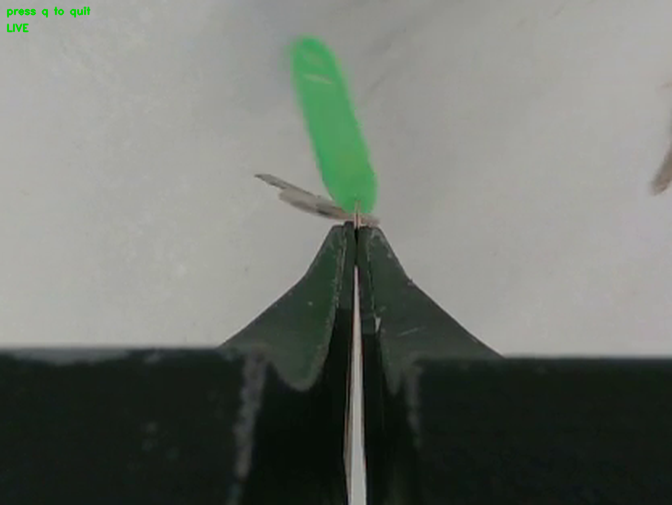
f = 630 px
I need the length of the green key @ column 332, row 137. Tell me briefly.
Looks like 7.5 centimeters.
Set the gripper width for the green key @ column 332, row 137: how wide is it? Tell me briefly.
I'd say 1.9 centimeters.
